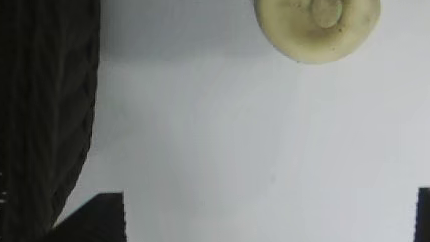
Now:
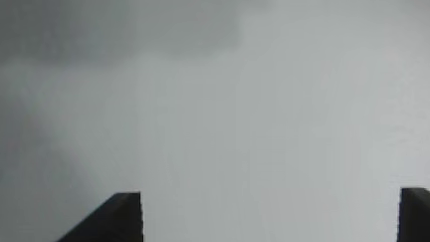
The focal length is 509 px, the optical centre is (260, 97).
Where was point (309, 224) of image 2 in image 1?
out of view
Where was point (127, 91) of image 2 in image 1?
[257, 133]
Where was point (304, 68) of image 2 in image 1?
out of view
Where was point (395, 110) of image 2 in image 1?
out of view
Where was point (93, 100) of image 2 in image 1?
[223, 136]
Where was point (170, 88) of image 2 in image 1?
[298, 137]
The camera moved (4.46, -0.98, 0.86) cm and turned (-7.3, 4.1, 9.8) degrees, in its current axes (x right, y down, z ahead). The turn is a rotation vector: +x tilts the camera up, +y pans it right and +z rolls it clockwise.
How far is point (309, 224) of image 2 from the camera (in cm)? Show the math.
In image 1: out of view, so can't triangulate
Depth by eye ≈ 26.8 cm
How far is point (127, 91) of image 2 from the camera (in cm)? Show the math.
In image 1: (257, 133)
Lens distortion: small
Without the rotation = (257, 133) rotated by (7.3, -4.1, -9.8) degrees = (221, 71)
Shift in x = 221 - 127 = 94 px
Pixels from centre = 221 - 260 = -39 px
Depth = (focal length * move right - pixels from centre * move ahead) / shift = (509 * 4.46 - (-39) * 0.86) / 94 = (2270.14 - (-33.54)) / 94 = 2303.68 / 94 = 24.5 cm
